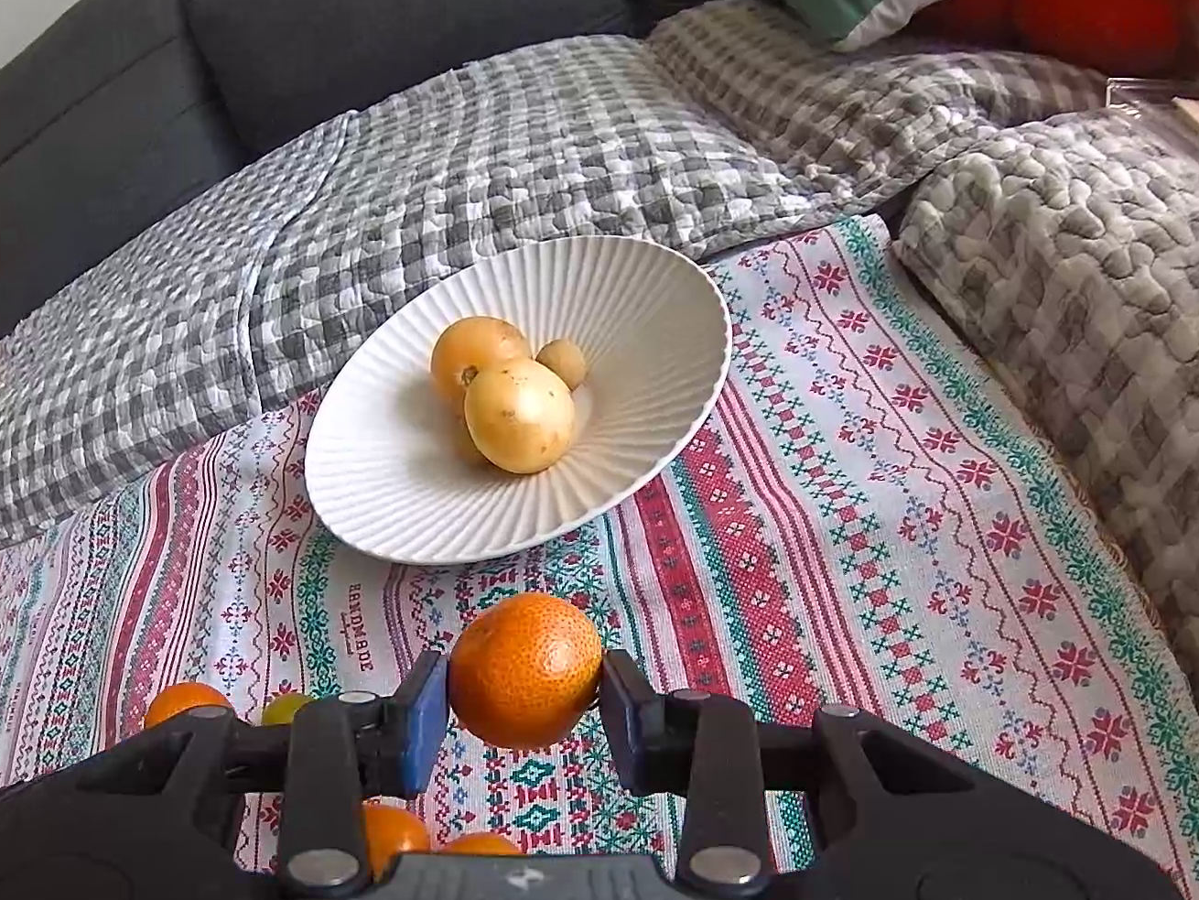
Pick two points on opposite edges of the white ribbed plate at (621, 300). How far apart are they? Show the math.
Physical size ≈ 20.7 cm
Edges: (313, 506), (720, 293)
Size in the image = √((720 − 313)² + (506 − 293)²) = 459 px
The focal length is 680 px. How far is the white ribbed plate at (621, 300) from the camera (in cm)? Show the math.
Depth = focal length × physical size ÷ size in the image = 680 × 20.7 ÷ 459 = 30.7 cm
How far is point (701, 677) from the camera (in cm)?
22.7
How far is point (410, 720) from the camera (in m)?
0.105
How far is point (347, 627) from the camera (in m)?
0.290
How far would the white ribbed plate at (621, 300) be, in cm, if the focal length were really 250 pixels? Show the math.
Depth = focal length × physical size ÷ size in the image = 250 × 20.7 ÷ 459 = 11.3 cm
